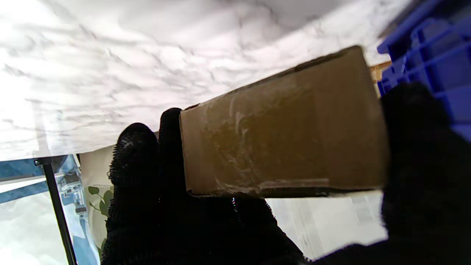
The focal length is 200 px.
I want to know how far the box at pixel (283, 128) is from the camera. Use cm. The box at pixel (283, 128) sits about 6.8 centimetres away.
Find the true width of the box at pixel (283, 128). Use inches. Just about 1.7 inches.
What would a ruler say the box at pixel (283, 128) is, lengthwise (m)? Best guess, 0.075 metres.
